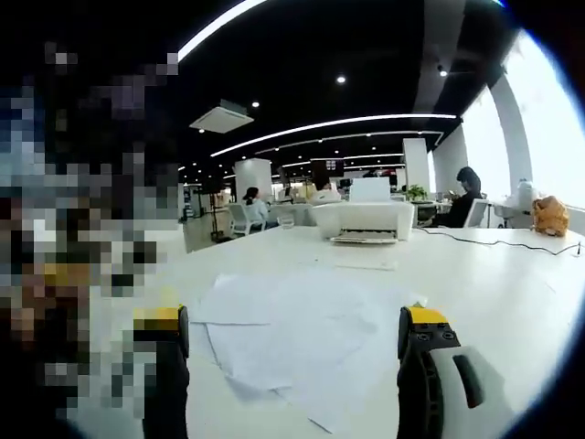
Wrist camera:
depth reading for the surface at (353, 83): 2541 mm
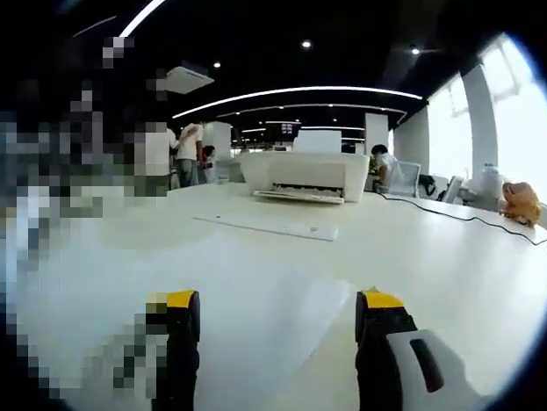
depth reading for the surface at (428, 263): 171 mm
